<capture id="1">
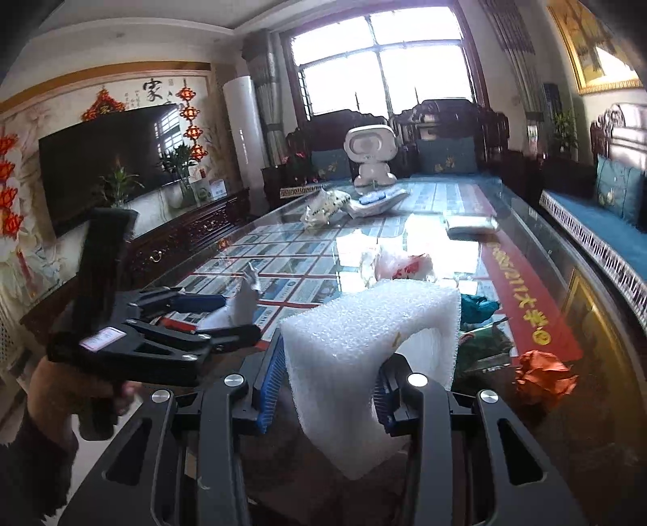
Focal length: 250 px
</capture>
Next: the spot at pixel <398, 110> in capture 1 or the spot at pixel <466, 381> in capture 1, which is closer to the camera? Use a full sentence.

Of the spot at pixel <398, 110> in capture 1 and the spot at pixel <466, 381> in capture 1, the shallower in depth is the spot at pixel <466, 381> in capture 1.

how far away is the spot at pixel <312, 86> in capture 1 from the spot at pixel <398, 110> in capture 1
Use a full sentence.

Measured point to point, the spot at pixel <398, 110> in capture 1 and the spot at pixel <312, 86> in capture 1 are 0.99 m apart.

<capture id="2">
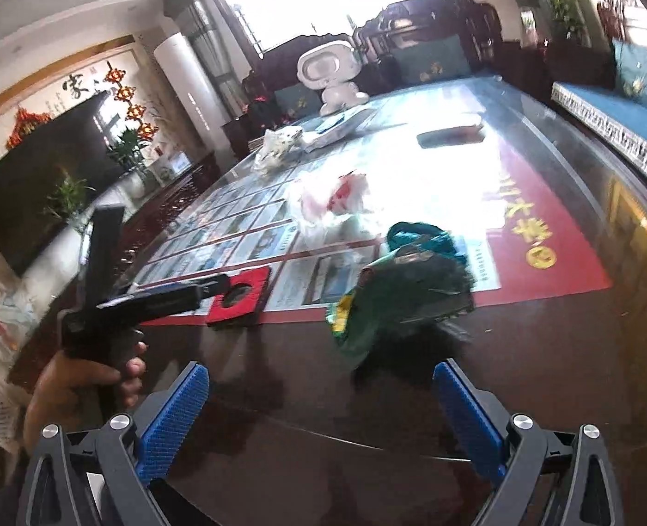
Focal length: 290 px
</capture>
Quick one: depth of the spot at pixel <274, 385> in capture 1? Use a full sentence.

The depth of the spot at pixel <274, 385> in capture 1 is 0.09 m.

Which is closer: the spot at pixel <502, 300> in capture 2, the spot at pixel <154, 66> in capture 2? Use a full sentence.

Between the spot at pixel <502, 300> in capture 2 and the spot at pixel <154, 66> in capture 2, the one that comes first in depth is the spot at pixel <502, 300> in capture 2.

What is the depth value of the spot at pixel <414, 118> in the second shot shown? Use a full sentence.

The camera sees the spot at pixel <414, 118> in the second shot shown at a depth of 0.58 m.

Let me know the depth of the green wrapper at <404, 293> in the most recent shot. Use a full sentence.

The green wrapper at <404, 293> in the most recent shot has a depth from the camera of 0.15 m.

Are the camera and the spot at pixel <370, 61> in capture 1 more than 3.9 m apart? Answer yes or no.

No

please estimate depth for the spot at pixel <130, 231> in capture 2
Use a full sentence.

The range from the camera to the spot at pixel <130, 231> in capture 2 is 1.41 m.

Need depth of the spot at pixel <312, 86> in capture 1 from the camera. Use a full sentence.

Seen from the camera, the spot at pixel <312, 86> in capture 1 lies at a depth of 2.16 m.

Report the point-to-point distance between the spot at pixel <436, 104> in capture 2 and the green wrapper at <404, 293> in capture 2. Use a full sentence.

The Euclidean distance from the spot at pixel <436, 104> in capture 2 to the green wrapper at <404, 293> in capture 2 measures 0.70 m.

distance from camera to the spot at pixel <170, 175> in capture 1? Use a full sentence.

Judging by eye, the spot at pixel <170, 175> in capture 1 is 1.87 m from the camera.

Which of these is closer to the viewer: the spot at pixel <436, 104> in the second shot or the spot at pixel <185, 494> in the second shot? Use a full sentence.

The nearer to the camera, of the spot at pixel <436, 104> in the second shot and the spot at pixel <185, 494> in the second shot, is the spot at pixel <185, 494> in the second shot.

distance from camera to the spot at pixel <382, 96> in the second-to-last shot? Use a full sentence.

The spot at pixel <382, 96> in the second-to-last shot appears at a camera distance of 1.94 m.

